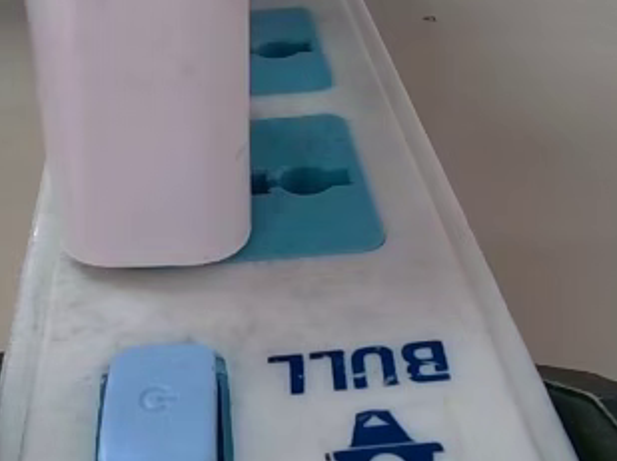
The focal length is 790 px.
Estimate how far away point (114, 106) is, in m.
0.08
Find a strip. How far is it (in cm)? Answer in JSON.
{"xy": [364, 428], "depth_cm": 7.4}
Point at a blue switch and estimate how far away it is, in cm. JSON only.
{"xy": [158, 428], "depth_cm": 7.1}
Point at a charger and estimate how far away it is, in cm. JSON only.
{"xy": [138, 48], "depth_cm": 7.4}
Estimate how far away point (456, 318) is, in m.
0.08
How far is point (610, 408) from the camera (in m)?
0.07
